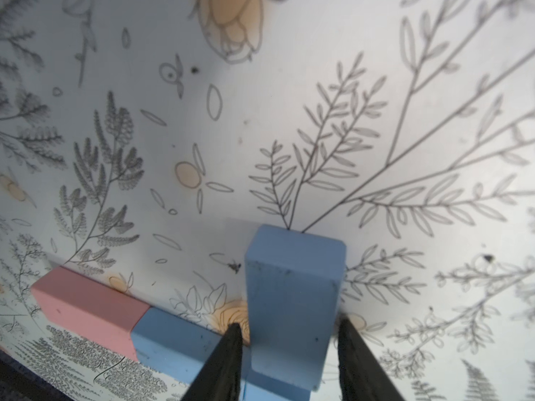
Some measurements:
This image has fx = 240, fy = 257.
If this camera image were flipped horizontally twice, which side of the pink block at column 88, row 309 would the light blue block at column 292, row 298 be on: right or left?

right

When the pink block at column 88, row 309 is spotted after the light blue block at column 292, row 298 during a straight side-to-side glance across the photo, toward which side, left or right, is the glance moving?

left

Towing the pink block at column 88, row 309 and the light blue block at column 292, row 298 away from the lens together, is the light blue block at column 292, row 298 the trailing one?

yes

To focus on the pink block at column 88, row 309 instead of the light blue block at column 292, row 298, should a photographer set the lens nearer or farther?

farther

